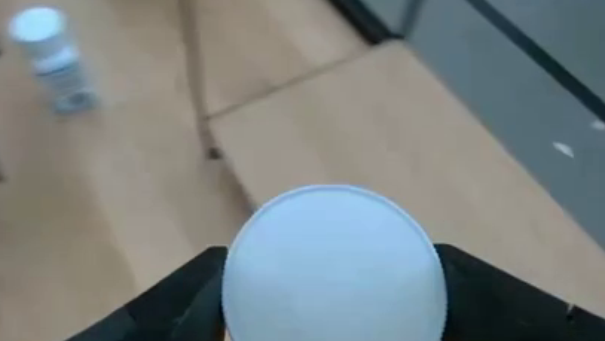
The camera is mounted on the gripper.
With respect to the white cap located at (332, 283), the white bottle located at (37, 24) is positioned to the left in the frame.
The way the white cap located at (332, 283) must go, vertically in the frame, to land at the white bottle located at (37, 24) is up.
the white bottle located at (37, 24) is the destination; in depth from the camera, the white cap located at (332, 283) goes farther
